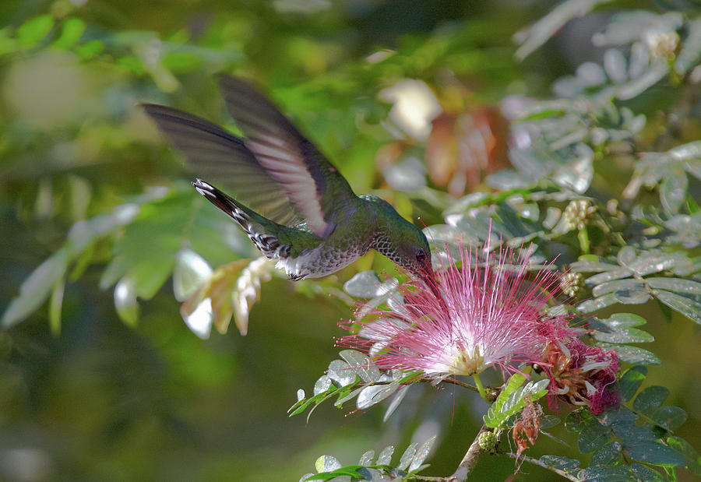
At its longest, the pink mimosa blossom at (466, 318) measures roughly 0.059 metres.
